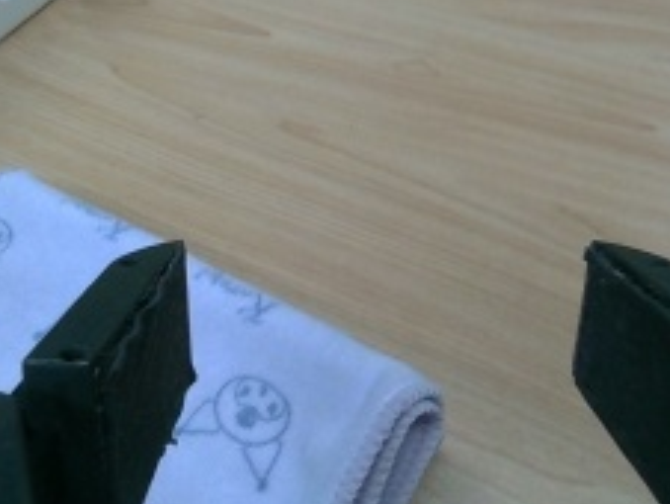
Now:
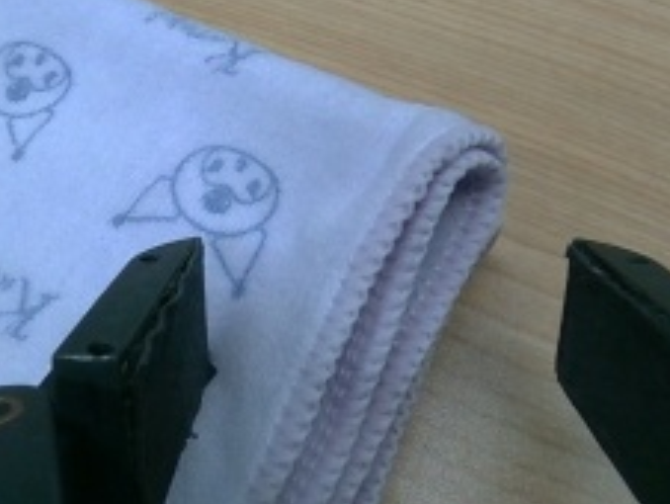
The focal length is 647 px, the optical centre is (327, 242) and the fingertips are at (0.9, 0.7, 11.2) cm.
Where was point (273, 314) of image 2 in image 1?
out of view
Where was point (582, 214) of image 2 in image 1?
[505, 418]
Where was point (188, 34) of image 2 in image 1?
[225, 289]
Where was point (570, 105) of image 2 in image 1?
[499, 328]
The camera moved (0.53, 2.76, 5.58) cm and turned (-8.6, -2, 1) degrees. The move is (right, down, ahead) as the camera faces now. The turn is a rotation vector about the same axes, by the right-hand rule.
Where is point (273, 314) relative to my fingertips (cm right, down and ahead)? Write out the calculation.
Same point in image 1: out of view, so can't triangulate
Depth by eye ≈ 10.2 cm
Right of the camera = (x - centre x) × depth / focal length = (273 - 327) × 10.2 / 647 = -0.9 cm
Down from the camera = (y - centre y) × depth / focal length = (314 - 242) × 10.2 / 647 = 1.1 cm
From the fingertips = (right, down, depth) - fingertips = (-0.9, 1.1, 10.2) - (0.9, 0.7, 11.2) = (-1.8, 0.4, -1.0) cm
Between the fingers? yes
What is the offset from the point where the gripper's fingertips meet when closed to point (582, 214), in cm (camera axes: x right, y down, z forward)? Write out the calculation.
Same point in image 1: (505, 418)
Lens distortion: small
With the camera's turn undone = (505, 418) rotated by (8.6, 2, -1) degrees = (526, 315)
Shift in y = 315 - 214 = 101 px
Pixels from centre = 315 - 242 = 73 px
Depth = (focal length × move down - pixels from centre × move ahead) / shift = (647 × 2.76 - 73 × 5.58) / 101 = (1785.72 - 407.34) / 101 = 1378.38 / 101 = 13.6 cm
Right of the camera = (x - centre x) × depth / focal length = (582 - 327) × 13.6 / 647 = 5.4 cm
Down from the camera = (y - centre y) × depth / focal length = (214 - 242) × 13.6 / 647 = -0.6 cm
From the fingertips = (right, down, depth) - fingertips = (5.4, -0.6, 13.6) - (0.9, 0.7, 11.2) = (4.5, -1.3, 2.4) cm
Between the fingers? no
